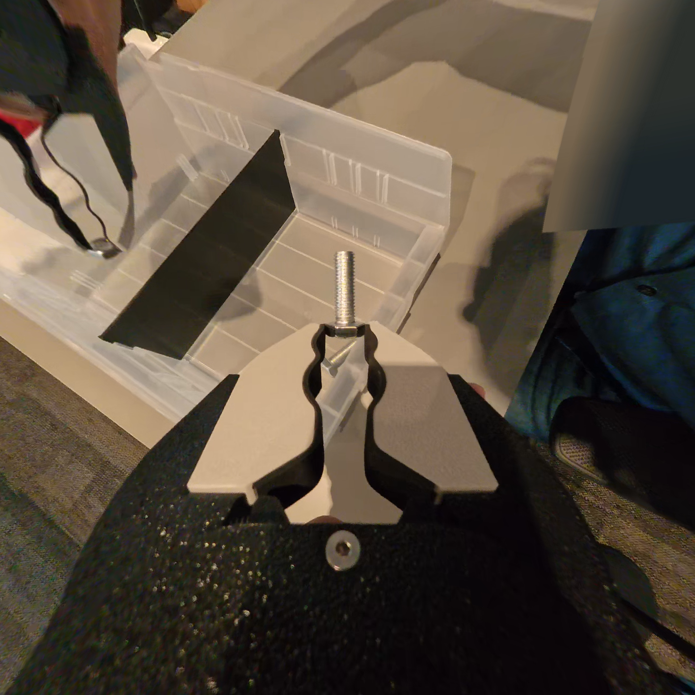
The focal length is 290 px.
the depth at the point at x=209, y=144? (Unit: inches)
About 11.2 inches.
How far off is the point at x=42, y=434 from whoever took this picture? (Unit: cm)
About 110.4 centimeters.
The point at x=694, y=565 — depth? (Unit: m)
About 0.822 meters.
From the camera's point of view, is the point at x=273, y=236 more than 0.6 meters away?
No.
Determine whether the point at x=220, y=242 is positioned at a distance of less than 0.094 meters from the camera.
No.
